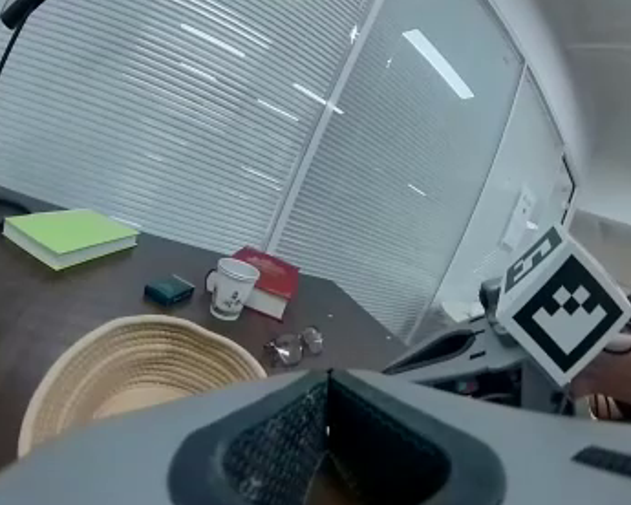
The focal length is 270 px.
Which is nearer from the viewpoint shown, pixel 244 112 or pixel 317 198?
pixel 244 112

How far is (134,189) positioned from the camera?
28.10 inches

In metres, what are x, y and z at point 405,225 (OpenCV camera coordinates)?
(0.424, -0.125, 1.263)

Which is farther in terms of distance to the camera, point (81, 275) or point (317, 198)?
point (317, 198)

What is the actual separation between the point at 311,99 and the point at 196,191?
1.599 ft

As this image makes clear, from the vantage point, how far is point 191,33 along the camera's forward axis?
62.9 cm

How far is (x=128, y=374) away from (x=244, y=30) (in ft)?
3.007

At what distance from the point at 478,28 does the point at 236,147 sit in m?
1.405

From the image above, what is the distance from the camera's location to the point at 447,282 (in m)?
1.590

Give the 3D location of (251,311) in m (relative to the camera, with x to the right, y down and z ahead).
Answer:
(-0.126, 0.117, 0.533)

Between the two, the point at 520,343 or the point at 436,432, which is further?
the point at 520,343

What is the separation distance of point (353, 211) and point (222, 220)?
516 millimetres

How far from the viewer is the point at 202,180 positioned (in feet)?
2.617

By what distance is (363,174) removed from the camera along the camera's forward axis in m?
1.057

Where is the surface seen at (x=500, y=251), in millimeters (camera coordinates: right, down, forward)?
(1381, 4, 1828)

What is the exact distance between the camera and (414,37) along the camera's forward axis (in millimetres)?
932

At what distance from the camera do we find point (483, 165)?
4.582 feet

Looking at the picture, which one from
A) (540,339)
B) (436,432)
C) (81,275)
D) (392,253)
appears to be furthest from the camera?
(392,253)

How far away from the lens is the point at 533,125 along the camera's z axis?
5.089ft

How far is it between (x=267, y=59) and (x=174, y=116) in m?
0.338

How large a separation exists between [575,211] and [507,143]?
7.257ft

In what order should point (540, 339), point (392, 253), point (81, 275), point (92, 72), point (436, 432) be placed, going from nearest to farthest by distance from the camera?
point (436, 432)
point (540, 339)
point (81, 275)
point (92, 72)
point (392, 253)

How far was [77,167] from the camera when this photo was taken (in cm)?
61.8
